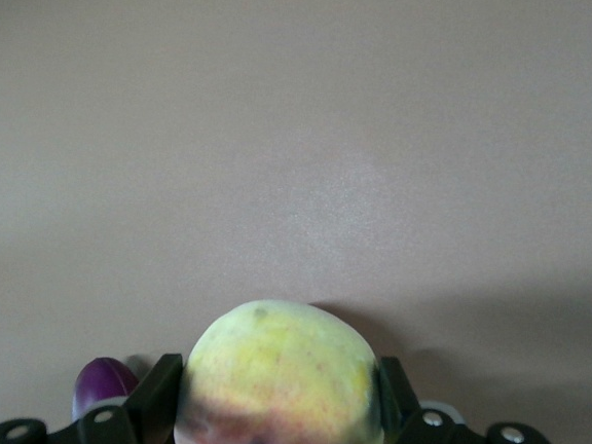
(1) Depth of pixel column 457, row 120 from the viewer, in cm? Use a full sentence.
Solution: Pixel column 457, row 120 appears at a camera distance of 17.9 cm.
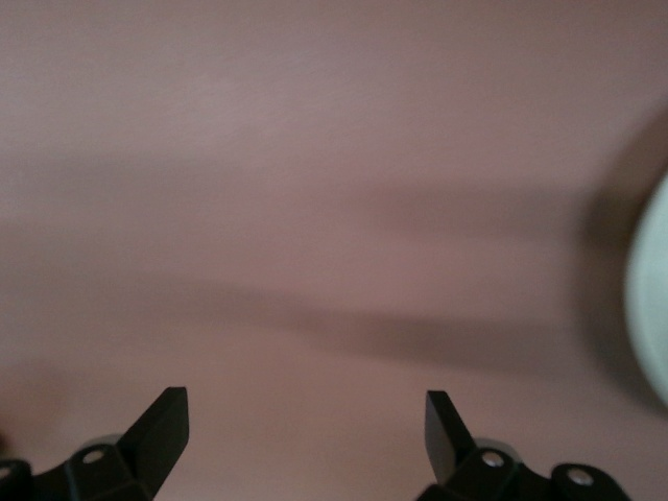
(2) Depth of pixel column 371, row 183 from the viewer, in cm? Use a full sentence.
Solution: Pixel column 371, row 183 appears at a camera distance of 24.8 cm.
